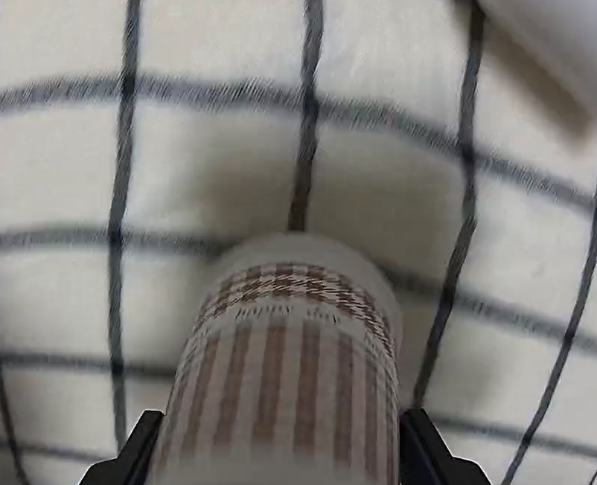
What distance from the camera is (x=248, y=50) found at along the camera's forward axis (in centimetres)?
12.3

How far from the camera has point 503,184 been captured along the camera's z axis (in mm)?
132

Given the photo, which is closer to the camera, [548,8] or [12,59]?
[548,8]

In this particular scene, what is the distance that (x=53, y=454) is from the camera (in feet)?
0.56

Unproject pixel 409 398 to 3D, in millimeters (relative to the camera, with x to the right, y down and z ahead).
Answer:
(41, 56, 156)

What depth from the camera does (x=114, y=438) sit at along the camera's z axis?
0.17 m

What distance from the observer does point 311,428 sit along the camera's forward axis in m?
0.08

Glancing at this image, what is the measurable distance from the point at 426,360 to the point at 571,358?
61mm

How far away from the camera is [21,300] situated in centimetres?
14.8

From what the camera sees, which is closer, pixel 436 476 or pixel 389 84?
pixel 436 476

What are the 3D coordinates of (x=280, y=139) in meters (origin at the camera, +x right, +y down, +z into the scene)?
(-0.005, -0.030, 0.130)

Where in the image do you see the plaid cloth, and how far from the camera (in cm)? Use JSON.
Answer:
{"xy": [52, 126], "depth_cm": 12.9}

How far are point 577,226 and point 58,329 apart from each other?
0.19 m

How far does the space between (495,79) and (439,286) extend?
2.67 inches

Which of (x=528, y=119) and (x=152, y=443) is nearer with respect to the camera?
(x=152, y=443)

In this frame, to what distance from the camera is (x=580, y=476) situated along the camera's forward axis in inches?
6.67

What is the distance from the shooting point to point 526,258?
13.9 centimetres

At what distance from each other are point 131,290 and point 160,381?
0.120ft

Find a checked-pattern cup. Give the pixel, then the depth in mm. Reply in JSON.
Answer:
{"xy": [283, 422], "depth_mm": 81}
